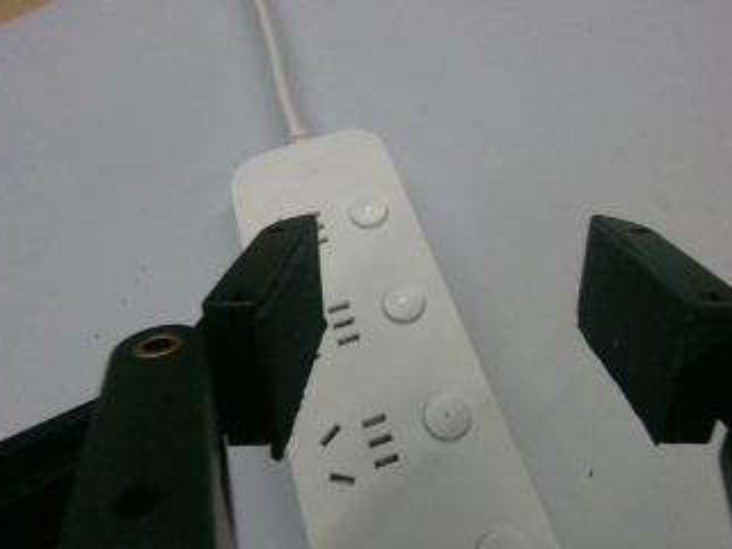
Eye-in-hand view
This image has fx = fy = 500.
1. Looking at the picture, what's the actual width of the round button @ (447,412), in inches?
0.5
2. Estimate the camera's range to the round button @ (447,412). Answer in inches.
6.2
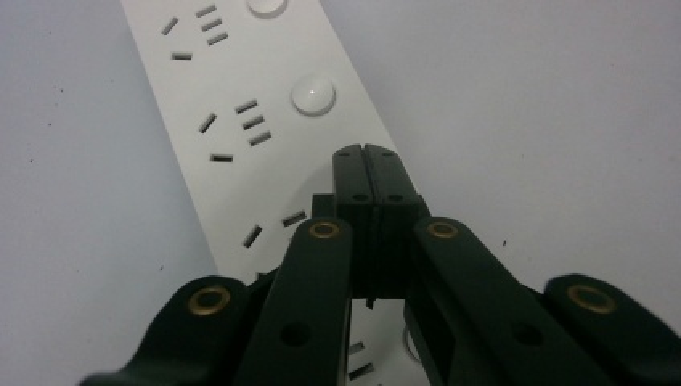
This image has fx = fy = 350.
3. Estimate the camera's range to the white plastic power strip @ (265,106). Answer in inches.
4.7
